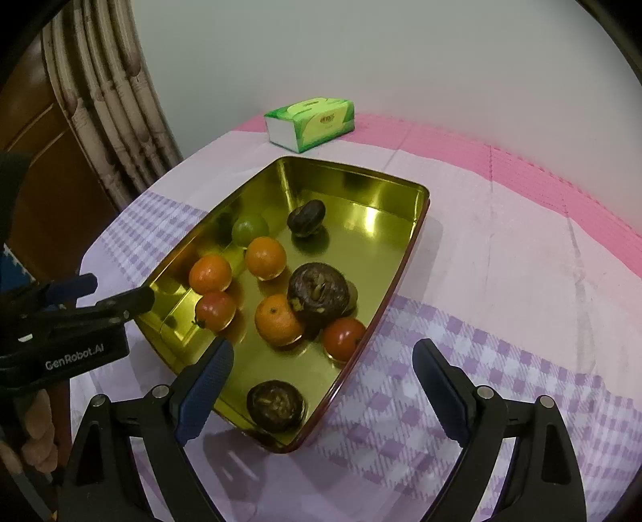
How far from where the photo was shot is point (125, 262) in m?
0.270

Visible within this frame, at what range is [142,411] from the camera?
53 millimetres

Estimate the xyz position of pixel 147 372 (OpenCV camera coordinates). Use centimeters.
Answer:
(-16.3, 9.4, 17.5)

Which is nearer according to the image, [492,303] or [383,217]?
[492,303]

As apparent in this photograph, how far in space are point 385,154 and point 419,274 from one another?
0.228 metres

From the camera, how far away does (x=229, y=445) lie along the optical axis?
0.138m

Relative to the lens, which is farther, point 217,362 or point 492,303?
point 492,303

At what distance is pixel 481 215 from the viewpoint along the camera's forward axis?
0.244 m

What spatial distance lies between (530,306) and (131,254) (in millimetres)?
486

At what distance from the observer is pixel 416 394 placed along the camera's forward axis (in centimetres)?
14.8

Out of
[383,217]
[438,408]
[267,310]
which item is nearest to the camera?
[438,408]

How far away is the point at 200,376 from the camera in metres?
0.076

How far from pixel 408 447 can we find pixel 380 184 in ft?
0.751

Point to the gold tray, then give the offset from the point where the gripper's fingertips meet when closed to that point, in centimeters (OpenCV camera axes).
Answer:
(417, 225), offset (7.2, -7.2, 4.7)

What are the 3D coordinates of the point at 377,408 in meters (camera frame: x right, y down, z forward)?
(0.038, 0.092, 0.146)

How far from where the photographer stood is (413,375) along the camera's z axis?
15.6 centimetres

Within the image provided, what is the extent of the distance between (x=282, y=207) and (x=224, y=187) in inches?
4.74

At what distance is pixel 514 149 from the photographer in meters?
0.325
